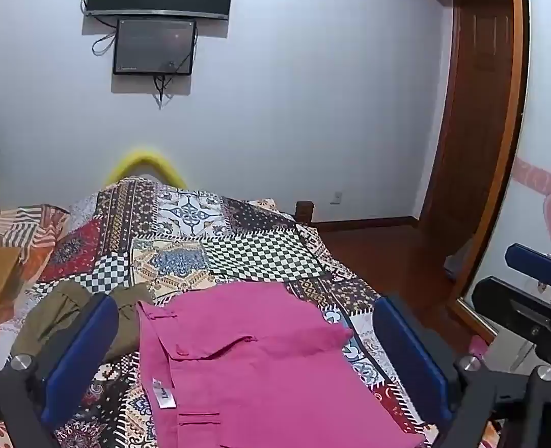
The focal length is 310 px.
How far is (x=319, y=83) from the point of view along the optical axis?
1733mm

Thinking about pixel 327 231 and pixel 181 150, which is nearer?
pixel 181 150

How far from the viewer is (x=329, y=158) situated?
199.7 centimetres

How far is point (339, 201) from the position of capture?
2.19 metres

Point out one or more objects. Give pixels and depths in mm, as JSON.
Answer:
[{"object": "bed", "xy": [245, 246], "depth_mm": 799}]

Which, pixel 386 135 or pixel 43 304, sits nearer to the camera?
pixel 43 304

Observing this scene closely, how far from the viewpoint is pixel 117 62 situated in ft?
3.98

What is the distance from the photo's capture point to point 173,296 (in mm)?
557

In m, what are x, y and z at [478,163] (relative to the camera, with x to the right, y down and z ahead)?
(1.436, -0.395, 1.834)

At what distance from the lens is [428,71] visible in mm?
1983

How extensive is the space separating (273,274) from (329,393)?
368 millimetres

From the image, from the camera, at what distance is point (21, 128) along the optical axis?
3.887 ft

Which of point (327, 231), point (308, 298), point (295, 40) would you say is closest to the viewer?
point (308, 298)

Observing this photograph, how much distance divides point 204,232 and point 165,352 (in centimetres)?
46.6

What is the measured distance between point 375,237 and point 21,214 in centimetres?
218.2

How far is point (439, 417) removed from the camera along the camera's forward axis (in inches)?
2.63

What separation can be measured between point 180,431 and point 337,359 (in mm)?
277

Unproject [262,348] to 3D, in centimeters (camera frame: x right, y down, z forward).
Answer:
(-1.7, 18.2, 43.3)
